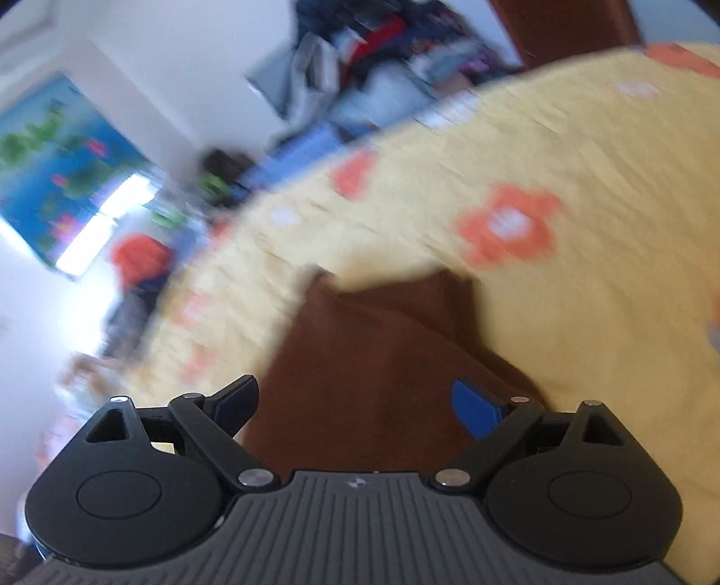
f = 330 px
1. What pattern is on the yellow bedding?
Orange-red and whitish flowers
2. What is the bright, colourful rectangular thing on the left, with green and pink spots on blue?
A picture on the wall
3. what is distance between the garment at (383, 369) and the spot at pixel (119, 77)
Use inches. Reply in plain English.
Looks like 134.9 inches.
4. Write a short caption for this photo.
A gripper reaches over a bed where a piece of brown fabric lies, with a pile of clothes in the background.
